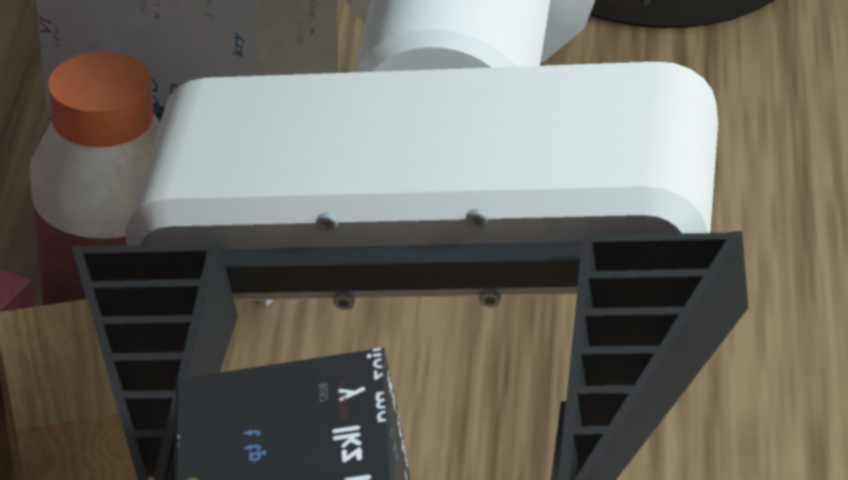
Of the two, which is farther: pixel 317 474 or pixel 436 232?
pixel 436 232

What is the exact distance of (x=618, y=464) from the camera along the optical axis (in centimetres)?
52.1

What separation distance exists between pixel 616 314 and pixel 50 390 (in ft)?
0.755

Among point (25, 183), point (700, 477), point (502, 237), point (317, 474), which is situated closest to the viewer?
point (317, 474)

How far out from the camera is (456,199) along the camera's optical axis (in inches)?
22.24

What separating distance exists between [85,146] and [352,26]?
0.222 meters

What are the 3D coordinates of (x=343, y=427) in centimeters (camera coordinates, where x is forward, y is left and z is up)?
(51.1, 1.6, -3.8)

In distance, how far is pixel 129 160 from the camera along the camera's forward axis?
0.746 metres

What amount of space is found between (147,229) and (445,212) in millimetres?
69

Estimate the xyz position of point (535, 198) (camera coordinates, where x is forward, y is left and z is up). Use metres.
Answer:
(0.561, -0.025, 0.009)

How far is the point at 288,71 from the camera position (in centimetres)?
77.5

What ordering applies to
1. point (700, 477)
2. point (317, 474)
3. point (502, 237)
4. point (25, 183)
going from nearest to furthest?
point (317, 474)
point (502, 237)
point (700, 477)
point (25, 183)

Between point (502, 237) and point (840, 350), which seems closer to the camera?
point (502, 237)

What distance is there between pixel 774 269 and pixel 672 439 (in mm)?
91

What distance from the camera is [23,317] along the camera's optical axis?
73.8 centimetres

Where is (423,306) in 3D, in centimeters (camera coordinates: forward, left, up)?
(82.3, 0.0, -2.1)

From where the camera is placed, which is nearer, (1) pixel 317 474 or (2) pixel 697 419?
(1) pixel 317 474

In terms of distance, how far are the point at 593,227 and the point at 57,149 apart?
0.780 ft

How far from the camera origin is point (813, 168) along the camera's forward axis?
88.4 centimetres

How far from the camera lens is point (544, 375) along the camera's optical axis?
798 millimetres

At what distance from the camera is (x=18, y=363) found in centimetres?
72.2

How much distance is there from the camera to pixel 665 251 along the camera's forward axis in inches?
21.73

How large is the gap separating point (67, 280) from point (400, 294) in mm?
211
